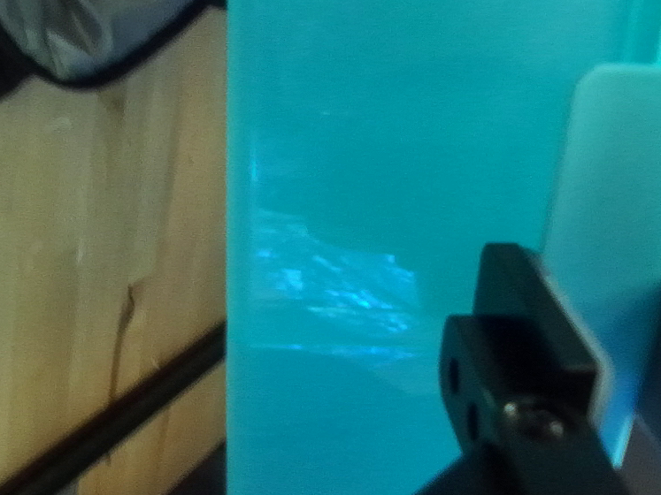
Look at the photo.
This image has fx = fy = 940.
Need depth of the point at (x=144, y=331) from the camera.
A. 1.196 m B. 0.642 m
B.

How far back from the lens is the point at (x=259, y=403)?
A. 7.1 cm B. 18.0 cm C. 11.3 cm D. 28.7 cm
B.

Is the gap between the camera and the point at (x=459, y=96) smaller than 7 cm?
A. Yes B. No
B.

